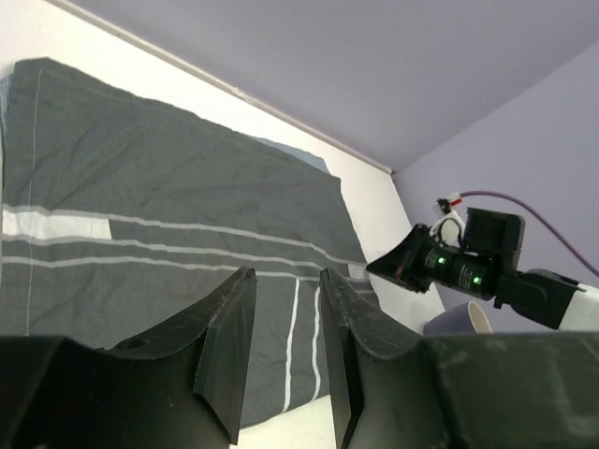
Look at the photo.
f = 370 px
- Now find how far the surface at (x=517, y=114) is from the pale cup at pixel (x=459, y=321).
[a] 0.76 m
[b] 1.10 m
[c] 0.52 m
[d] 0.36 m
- [c]
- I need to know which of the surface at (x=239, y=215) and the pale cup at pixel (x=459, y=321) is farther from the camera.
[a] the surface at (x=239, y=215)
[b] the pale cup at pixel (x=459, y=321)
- [b]
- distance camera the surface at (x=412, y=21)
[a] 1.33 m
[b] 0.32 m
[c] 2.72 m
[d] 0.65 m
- [d]
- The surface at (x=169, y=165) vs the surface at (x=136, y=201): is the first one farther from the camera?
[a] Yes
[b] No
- [a]
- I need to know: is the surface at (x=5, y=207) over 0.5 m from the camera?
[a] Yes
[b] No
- [b]
